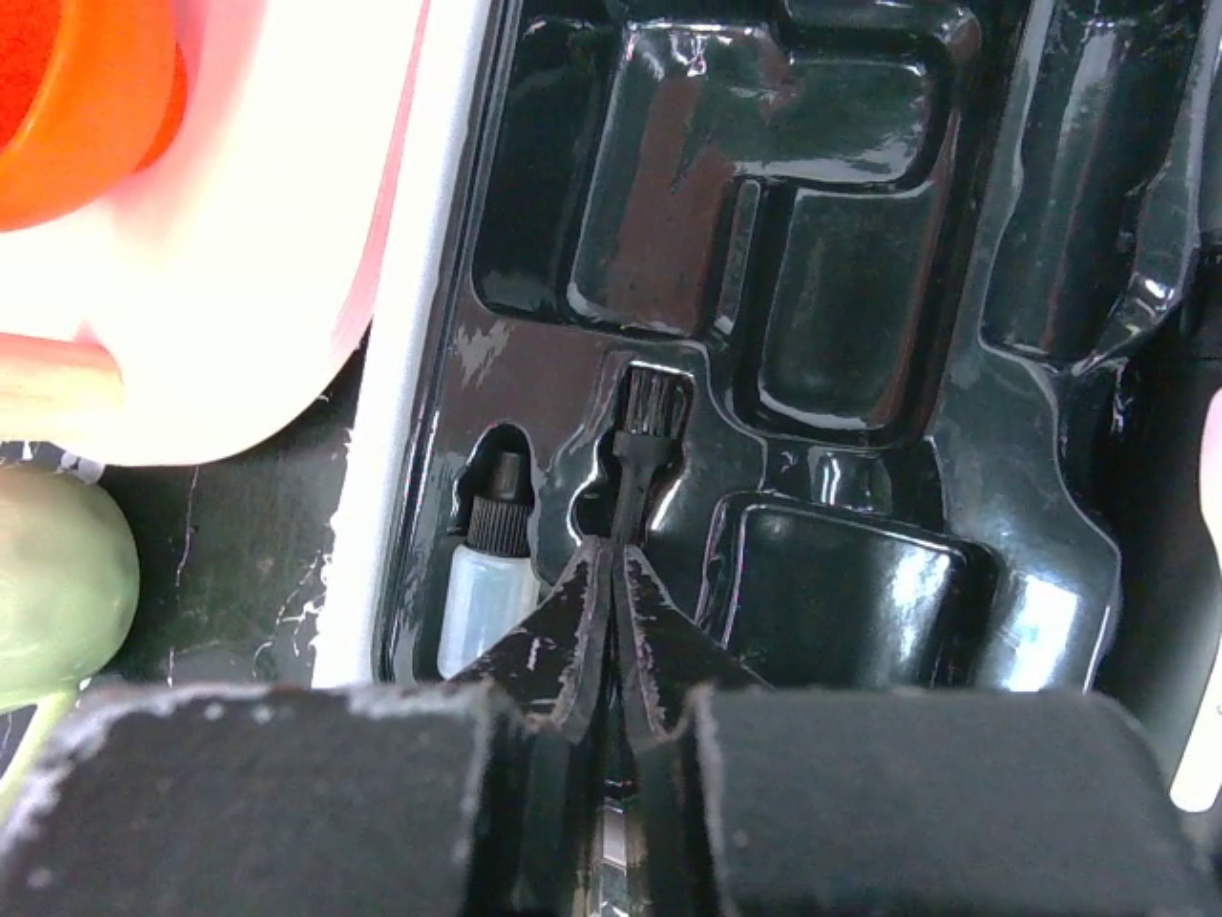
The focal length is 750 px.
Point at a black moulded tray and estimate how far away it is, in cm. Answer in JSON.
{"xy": [898, 224], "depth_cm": 17.2}
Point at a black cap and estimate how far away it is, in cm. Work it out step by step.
Location: (503, 501)
Edges: (496, 554), (503, 451)
Size in the image = sqrt((503 - 496)^2 + (554 - 451)^2) = 103 px
Real size ≈ 2.3 cm
Depth = focal length * real size / size in the image = 750 * 2.3 / 103 = 16.7 cm
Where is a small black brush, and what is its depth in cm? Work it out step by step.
Location: (652, 419)
Edges: (614, 452), (666, 464)
Size in the image = sqrt((666 - 614)^2 + (464 - 452)^2) = 53 px
Real size ≈ 1.1 cm
Depth = focal length * real size / size in the image = 750 * 1.1 / 53 = 15.6 cm
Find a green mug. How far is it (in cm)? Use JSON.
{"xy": [69, 568], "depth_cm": 23.8}
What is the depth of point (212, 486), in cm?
25.6
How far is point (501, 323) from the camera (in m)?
0.162
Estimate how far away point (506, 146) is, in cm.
16.5
